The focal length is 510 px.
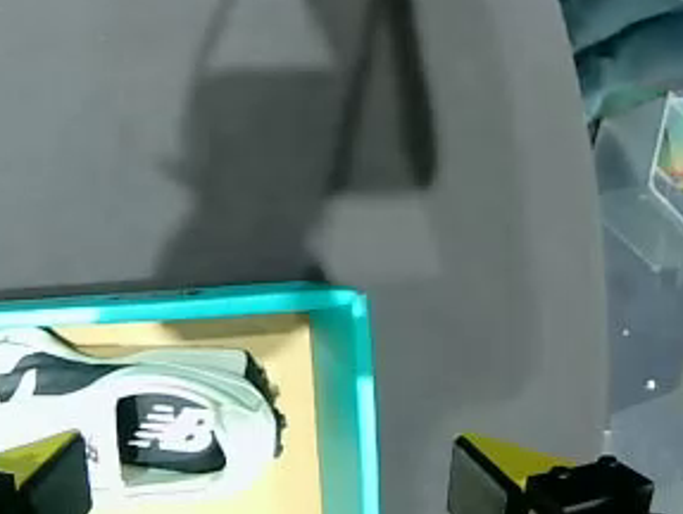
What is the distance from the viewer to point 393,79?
0.396 metres

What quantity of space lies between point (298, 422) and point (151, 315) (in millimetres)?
187

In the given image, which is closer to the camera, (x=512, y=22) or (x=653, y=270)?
(x=512, y=22)

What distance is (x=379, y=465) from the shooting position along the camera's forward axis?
1.263ft

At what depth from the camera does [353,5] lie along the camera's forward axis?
39.1 cm

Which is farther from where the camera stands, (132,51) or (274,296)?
(132,51)

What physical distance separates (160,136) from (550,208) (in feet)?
1.105

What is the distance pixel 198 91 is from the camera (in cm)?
36.2

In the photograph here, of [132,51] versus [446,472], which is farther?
[446,472]

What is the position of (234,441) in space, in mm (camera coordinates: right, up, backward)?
(-58, -102, -261)

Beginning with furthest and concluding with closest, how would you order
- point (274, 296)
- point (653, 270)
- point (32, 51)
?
point (653, 270), point (32, 51), point (274, 296)

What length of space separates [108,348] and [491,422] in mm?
319

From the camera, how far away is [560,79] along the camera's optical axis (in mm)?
437

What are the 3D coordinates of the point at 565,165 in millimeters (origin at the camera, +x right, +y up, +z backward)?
(211, 85, -436)

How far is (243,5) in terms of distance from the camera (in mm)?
371

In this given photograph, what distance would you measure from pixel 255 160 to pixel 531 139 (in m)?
0.246

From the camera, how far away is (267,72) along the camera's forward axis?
0.373 metres

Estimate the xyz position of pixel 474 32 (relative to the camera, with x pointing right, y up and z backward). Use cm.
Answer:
(12.4, 20.3, -41.5)

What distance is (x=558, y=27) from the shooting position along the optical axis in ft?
1.442

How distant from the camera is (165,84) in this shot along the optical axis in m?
0.356

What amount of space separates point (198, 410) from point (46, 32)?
1.066 feet

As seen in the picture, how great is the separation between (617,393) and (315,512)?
1369mm

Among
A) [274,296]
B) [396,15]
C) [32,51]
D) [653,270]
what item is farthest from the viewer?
[653,270]
